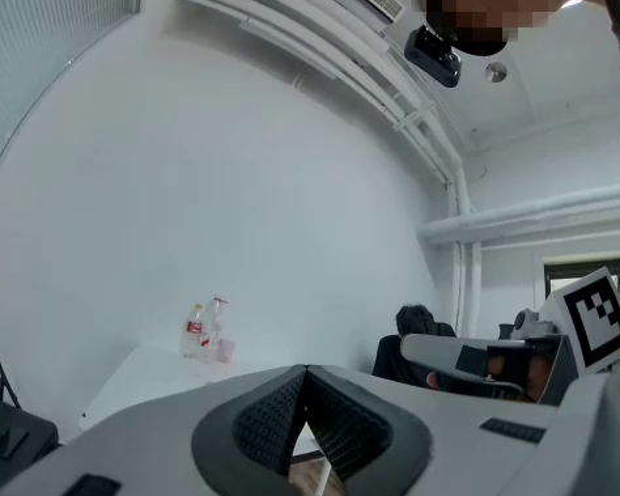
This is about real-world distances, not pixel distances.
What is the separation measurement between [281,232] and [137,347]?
902 millimetres

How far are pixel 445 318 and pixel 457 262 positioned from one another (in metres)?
0.654

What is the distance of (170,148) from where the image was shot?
2.732 feet

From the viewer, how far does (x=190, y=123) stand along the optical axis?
90.2cm

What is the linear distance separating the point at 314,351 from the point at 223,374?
1.954 feet

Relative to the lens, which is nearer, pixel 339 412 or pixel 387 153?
pixel 339 412

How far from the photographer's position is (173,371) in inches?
21.08

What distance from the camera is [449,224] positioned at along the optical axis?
1.680 metres

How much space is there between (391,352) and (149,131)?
6.148 ft

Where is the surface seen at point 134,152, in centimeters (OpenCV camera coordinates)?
(-84.0, -48.7, 72.6)

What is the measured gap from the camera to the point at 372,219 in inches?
61.51

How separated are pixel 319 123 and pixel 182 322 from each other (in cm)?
160.2

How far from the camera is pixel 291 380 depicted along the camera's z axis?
8.9cm

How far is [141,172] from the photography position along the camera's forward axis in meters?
0.742

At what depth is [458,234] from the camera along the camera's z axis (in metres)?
1.667

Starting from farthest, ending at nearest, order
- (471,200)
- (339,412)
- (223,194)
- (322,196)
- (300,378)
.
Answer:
(471,200), (322,196), (223,194), (300,378), (339,412)

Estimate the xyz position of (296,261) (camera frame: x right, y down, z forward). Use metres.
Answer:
(-0.078, 0.074, 1.122)

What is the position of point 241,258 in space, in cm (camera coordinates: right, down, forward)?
(-34.3, 4.9, 95.2)

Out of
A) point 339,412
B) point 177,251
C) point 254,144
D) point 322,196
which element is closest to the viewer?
point 339,412

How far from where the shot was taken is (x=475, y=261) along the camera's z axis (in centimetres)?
159.7

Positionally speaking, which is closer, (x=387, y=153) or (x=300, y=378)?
(x=300, y=378)

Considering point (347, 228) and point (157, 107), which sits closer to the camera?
point (157, 107)

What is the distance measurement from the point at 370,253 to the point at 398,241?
42.6 cm
